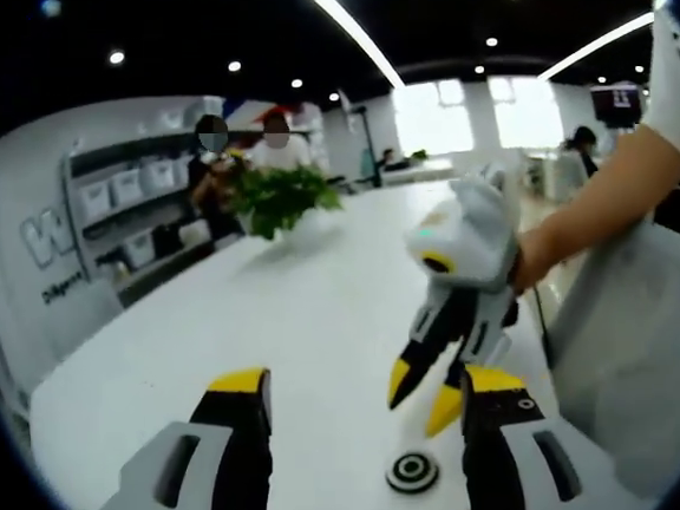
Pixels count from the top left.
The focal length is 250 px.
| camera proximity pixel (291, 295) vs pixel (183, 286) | pixel (291, 295) |
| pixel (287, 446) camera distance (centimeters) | 20 |
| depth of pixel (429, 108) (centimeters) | 422 |
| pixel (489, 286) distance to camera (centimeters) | 16 |
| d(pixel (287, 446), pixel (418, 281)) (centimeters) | 37 |
